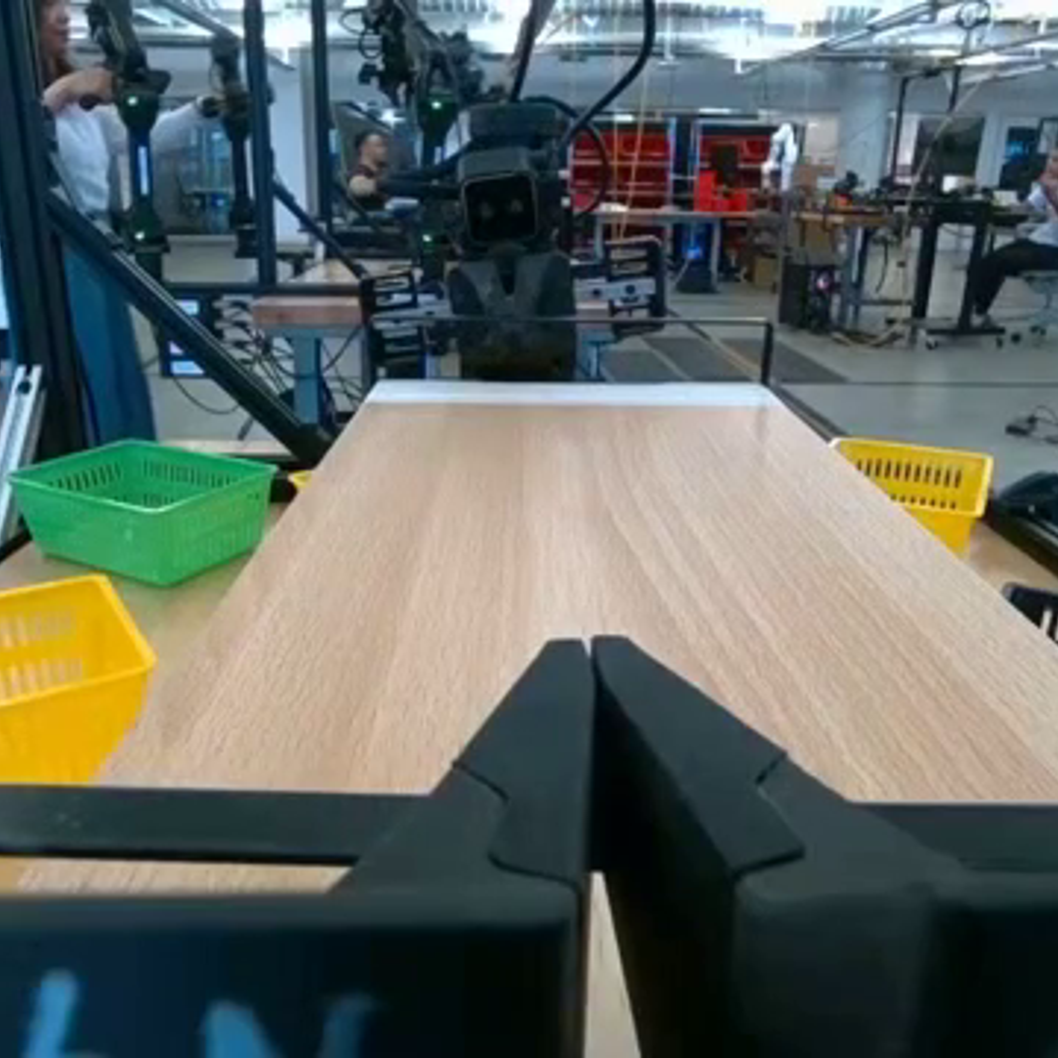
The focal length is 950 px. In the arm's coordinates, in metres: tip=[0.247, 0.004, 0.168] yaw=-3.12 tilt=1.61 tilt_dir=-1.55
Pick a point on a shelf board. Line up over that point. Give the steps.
Shelf board: pixel (601, 559)
Where the gripper would land: (590, 985)
Error right in the picture ≈ 0.014 m
Error up in the picture ≈ 0.147 m
Picture right, in the arm's axes = (cos(yaw), sin(yaw)) = (cos(-3.12), sin(-3.12)) = (-1.000, -0.022)
Picture up, in the arm's axes = (-sin(yaw), cos(yaw)) = (0.022, -1.000)
Move = error right × picture right + error up × picture up = 0.014 × (-1.000, -0.022) + 0.147 × (0.022, -1.000) = (-0.011, -0.147) m
Goal = tip + move = (0.247, 0.004) + (-0.011, -0.147) = (0.236, -0.143) m
Length of the move = √((-0.011)² + (-0.147)²) = 0.147 m
Lined up to begin with (within 0.02 m)? 0.147 ≥ 0.02, so no
